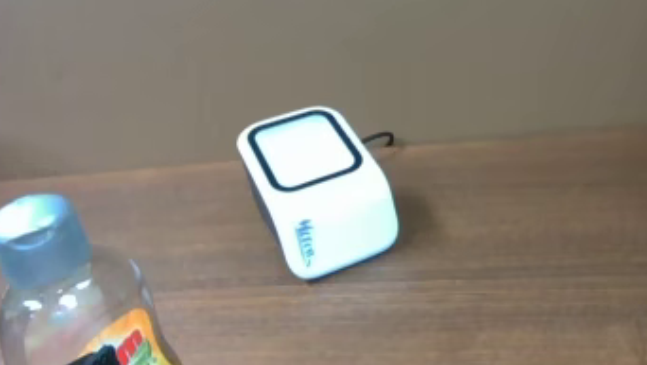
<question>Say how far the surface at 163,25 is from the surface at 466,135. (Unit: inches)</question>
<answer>That's roughly 12.7 inches.</answer>
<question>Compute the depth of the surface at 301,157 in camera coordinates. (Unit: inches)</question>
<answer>The depth is 18.7 inches.</answer>
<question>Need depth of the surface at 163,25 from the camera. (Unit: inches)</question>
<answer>Its depth is about 25.1 inches.</answer>
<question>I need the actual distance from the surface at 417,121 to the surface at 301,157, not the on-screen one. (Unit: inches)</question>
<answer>Roughly 7.6 inches in a straight line.</answer>
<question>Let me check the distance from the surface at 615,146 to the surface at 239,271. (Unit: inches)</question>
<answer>That's roughly 14.0 inches.</answer>
